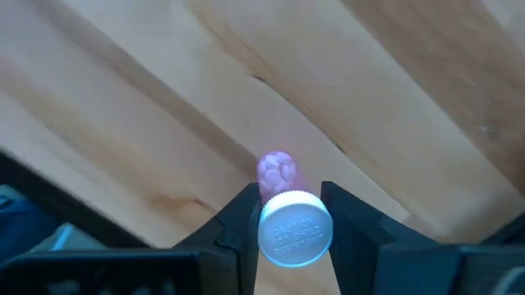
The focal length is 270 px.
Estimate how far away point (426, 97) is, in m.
0.14
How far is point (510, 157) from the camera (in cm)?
15.3
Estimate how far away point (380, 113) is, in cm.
14.5
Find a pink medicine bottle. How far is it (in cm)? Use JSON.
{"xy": [276, 170], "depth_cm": 13.6}
